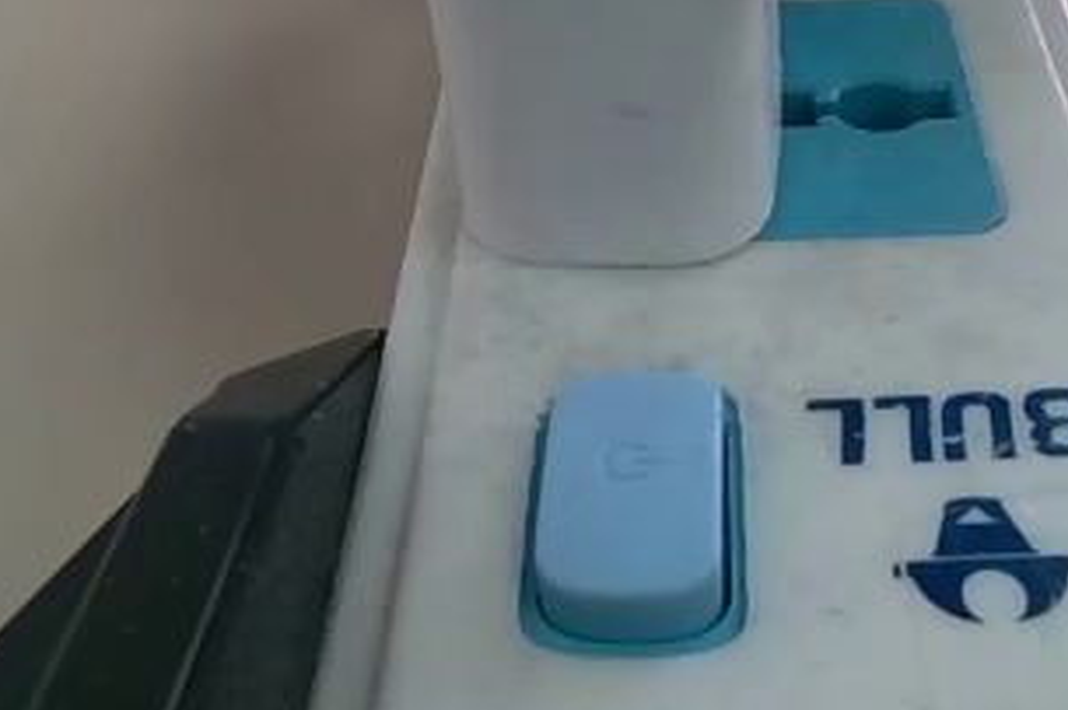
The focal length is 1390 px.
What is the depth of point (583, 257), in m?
0.100
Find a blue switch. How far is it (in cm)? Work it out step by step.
Position in the image: (635, 494)
Edge pixels: (534, 512), (737, 512)
Apparent size = 737 − 534 = 203 px
Real size ≈ 1.2 cm
Depth = focal length × real size / apparent size = 1390 × 1.2 / 203 = 8.2 cm
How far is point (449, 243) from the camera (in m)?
0.105
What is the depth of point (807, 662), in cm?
7.5
